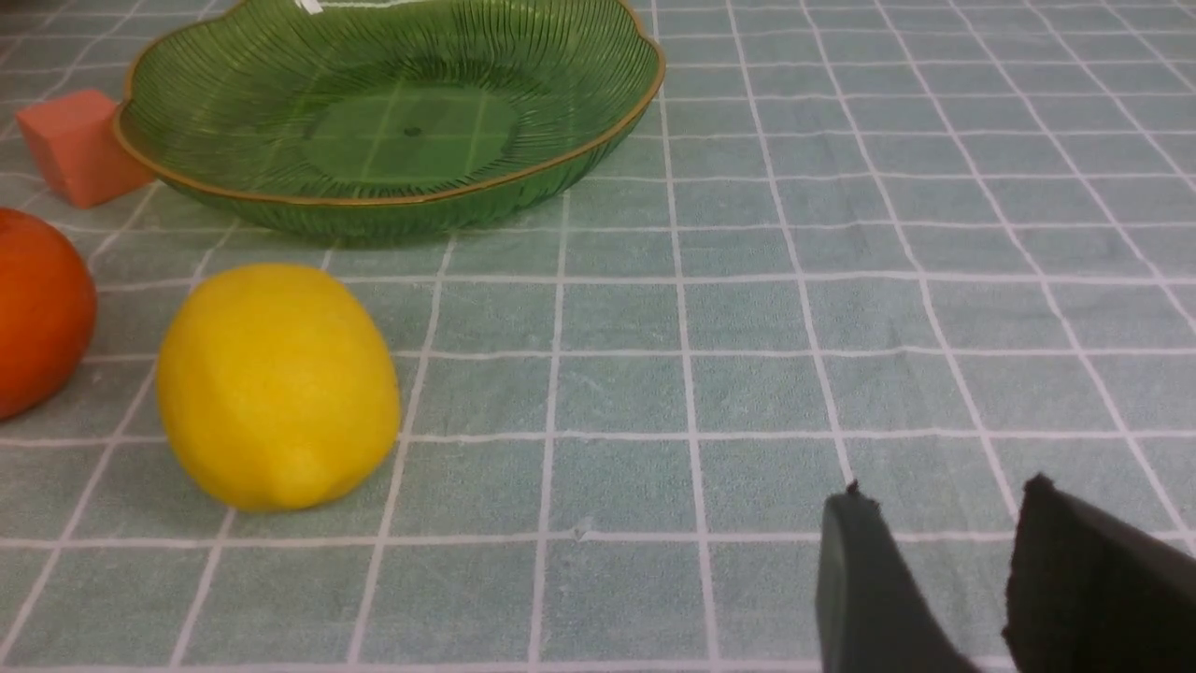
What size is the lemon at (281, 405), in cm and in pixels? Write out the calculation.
True size ≈ 7.7 cm
Endpoints: (239, 267), (312, 506)
Size in the image = √((312 - 239)² + (506 - 267)²) = 250 px
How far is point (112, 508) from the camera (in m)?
0.27
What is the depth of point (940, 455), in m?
0.28
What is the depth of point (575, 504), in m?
0.26
